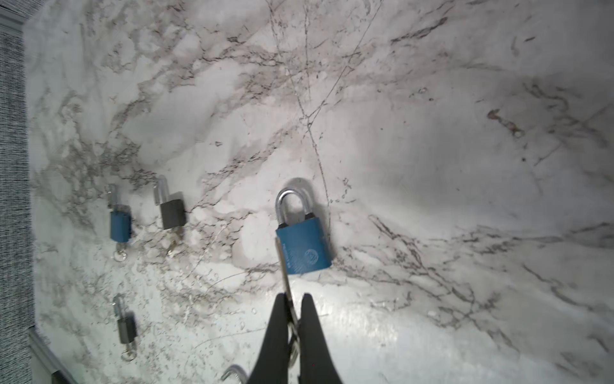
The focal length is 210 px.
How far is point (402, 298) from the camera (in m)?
0.140
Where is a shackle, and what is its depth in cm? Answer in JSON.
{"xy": [286, 191], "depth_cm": 16.9}
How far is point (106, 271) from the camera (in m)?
0.343
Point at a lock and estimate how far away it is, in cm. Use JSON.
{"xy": [301, 236], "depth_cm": 15.8}
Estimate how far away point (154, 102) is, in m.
0.265
